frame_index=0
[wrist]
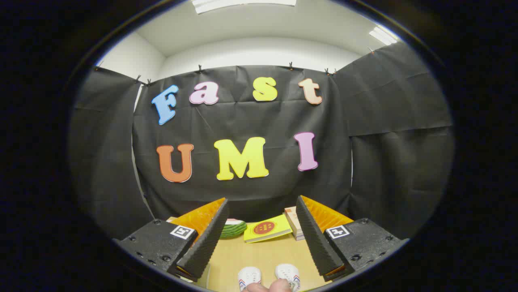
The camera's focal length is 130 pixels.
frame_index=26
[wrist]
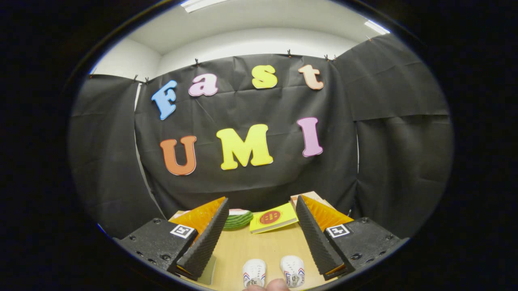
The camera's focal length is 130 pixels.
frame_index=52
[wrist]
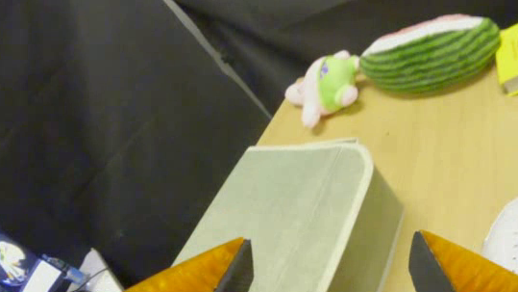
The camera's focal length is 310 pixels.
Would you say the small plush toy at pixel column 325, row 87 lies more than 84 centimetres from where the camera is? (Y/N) N
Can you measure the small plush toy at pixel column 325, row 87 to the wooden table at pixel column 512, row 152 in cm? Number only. 40.5
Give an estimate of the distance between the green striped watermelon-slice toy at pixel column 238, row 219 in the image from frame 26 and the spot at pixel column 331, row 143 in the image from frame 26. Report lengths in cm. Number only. 84.1
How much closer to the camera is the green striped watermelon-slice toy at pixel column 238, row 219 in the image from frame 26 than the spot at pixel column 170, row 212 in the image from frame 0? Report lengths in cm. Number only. 8.8
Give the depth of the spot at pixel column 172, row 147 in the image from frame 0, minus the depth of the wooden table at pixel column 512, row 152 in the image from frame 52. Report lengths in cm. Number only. 37.7
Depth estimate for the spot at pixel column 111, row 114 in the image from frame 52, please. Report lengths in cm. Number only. 94.2
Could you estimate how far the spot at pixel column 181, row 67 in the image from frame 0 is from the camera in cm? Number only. 76.7
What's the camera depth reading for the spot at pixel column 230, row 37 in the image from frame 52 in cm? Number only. 91.3
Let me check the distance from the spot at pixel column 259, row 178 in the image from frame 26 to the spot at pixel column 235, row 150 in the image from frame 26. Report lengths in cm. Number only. 25.5
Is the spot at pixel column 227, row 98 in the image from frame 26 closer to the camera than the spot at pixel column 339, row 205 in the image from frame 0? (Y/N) Y
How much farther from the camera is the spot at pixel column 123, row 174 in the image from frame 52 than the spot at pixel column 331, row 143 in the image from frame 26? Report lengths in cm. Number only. 13.9
